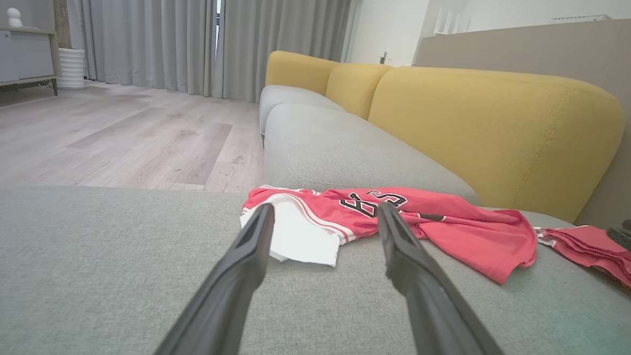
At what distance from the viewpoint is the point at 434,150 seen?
0.994 metres

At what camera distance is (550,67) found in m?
0.901

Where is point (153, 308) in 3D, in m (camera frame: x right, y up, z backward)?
(-0.116, -0.094, -0.185)

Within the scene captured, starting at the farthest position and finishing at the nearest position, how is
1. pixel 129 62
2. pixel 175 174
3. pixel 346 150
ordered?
pixel 129 62, pixel 175 174, pixel 346 150

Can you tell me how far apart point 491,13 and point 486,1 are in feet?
0.340

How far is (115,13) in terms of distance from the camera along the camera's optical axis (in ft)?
9.305

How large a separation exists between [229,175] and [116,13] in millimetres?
2877

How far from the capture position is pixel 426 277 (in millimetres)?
74

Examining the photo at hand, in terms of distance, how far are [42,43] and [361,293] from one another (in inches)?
113.46

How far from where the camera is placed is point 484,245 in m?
0.316

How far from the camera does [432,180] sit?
2.253 ft

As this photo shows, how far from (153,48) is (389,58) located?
8.597 feet

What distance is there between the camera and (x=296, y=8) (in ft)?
10.341

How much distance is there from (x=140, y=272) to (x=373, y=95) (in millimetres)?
1629

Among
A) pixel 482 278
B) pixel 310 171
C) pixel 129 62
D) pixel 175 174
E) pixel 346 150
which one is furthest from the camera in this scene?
pixel 129 62

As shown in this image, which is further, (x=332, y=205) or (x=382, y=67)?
(x=382, y=67)

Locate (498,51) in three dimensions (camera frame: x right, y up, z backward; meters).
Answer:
(0.802, 0.555, -1.131)

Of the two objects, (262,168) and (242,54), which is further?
(242,54)

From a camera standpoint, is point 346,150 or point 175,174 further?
point 175,174

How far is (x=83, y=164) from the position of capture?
116.9cm

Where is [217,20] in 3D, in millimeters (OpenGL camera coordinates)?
(-1113, 1793, -3081)

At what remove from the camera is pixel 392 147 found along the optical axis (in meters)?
0.877

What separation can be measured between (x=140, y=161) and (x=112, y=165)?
118mm
